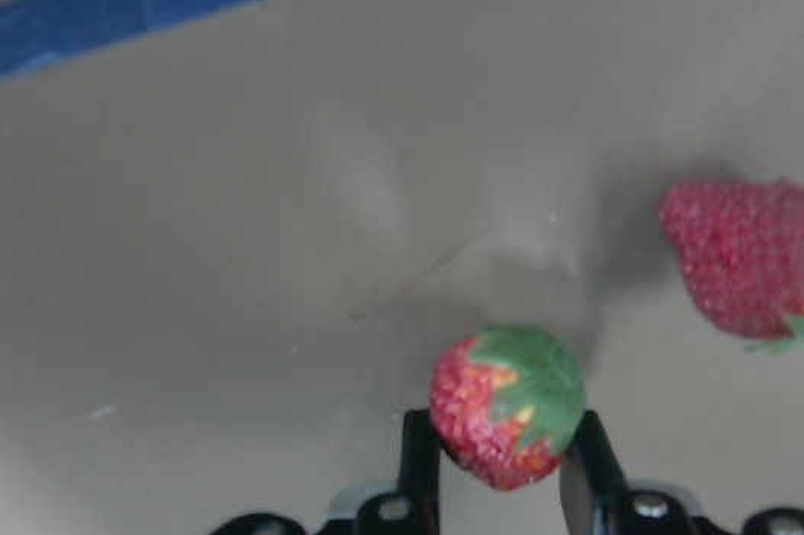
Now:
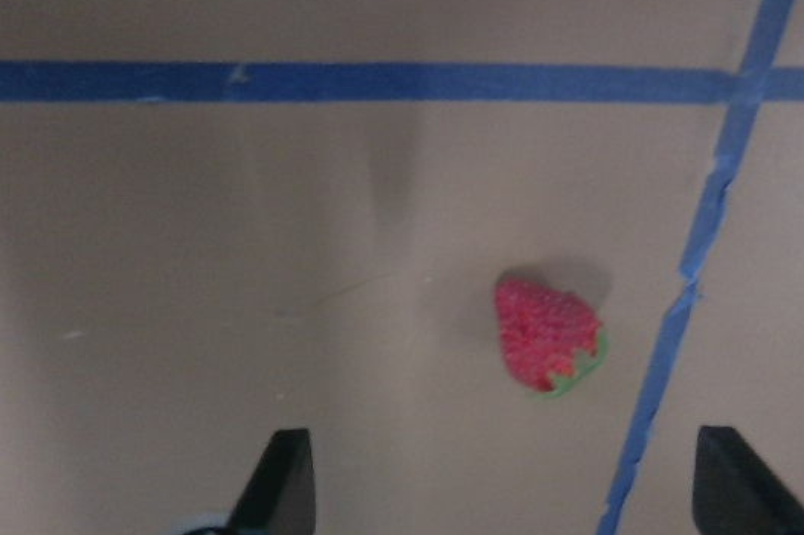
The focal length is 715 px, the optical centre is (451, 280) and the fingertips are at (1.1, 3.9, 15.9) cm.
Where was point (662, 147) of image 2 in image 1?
out of view
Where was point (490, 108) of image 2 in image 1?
out of view
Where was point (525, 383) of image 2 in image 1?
[744, 335]
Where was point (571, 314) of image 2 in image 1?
[799, 218]
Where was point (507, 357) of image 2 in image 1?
[706, 305]
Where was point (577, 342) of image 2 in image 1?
out of view
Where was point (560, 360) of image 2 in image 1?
[798, 292]
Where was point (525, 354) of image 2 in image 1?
[737, 295]
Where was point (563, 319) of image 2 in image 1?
[789, 228]
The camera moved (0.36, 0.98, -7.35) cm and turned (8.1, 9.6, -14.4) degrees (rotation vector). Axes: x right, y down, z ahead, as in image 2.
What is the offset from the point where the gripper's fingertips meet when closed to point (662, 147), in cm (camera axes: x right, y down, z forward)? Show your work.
Match in image 1: out of view, so can't triangulate
Depth ≈ 20.4 cm
Right of the camera = (x − centre x) × depth ÷ focal length = (662 − 451) × 20.4 ÷ 715 = 6.0 cm
Down from the camera = (y − centre y) × depth ÷ focal length = (147 − 280) × 20.4 ÷ 715 = -3.8 cm
Offset = (right, down, depth) − fingertips = (6.0, -3.8, 20.4) − (1.1, 3.9, 15.9) = (4.9, -7.7, 4.5) cm
Between the fingers? no
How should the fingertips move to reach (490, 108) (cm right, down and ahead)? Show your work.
Match in image 1: out of view, so can't triangulate
Depth ≈ 18.8 cm
Right of the camera = (x − centre x) × depth ÷ focal length = (490 − 451) × 18.8 ÷ 715 = 1.0 cm
Down from the camera = (y − centre y) × depth ÷ focal length = (108 − 280) × 18.8 ÷ 715 = -4.5 cm
Offset = (right, down, depth) − fingertips = (1.0, -4.5, 18.8) − (1.1, 3.9, 15.9) = (-0.1, -8.4, 2.9) cm
Between the fingers? no
